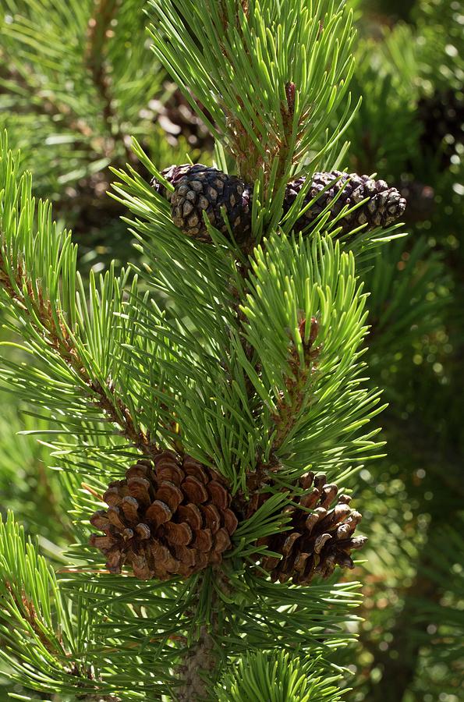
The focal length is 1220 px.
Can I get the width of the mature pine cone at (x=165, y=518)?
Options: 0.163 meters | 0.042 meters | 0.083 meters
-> 0.042 meters
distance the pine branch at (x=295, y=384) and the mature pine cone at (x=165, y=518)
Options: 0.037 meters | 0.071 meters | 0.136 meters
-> 0.071 meters
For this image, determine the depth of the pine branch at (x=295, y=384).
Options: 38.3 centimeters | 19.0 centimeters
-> 38.3 centimeters
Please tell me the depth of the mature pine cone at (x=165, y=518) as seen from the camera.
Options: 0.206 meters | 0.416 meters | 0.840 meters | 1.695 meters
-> 0.416 meters
